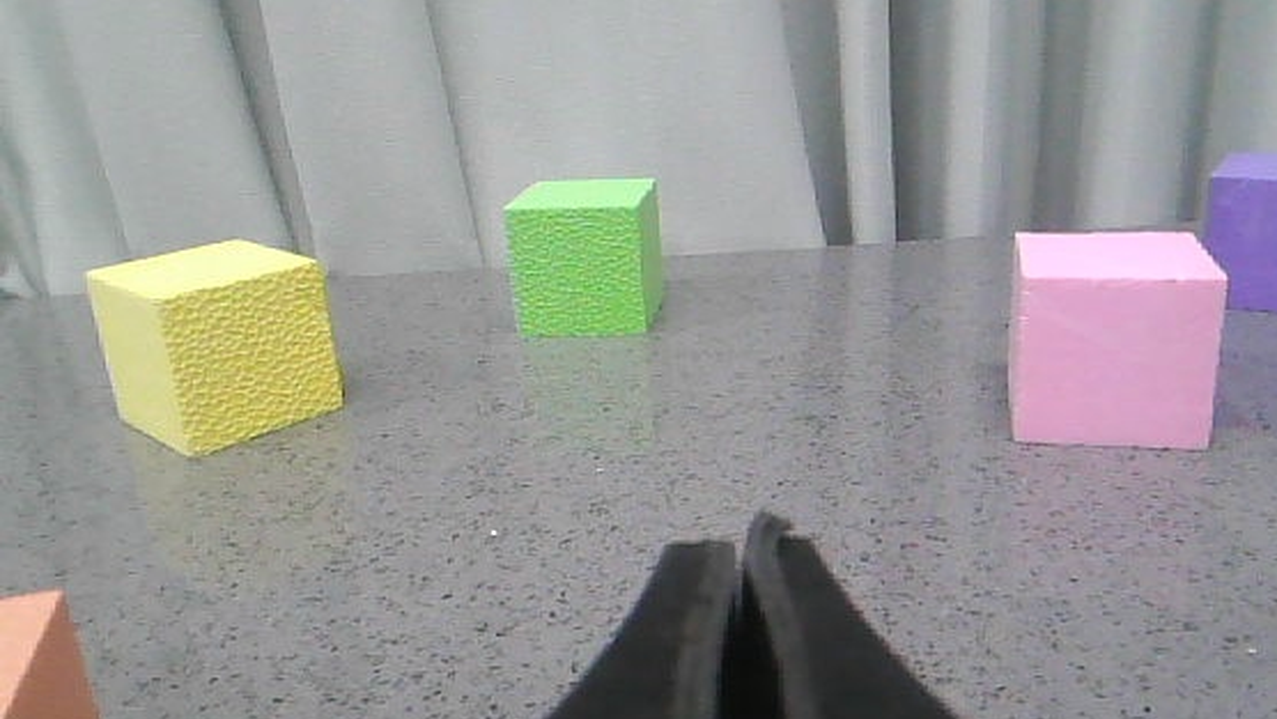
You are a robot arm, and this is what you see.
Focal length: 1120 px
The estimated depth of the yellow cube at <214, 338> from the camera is 0.399 m.
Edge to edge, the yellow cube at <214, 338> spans 0.082 m.
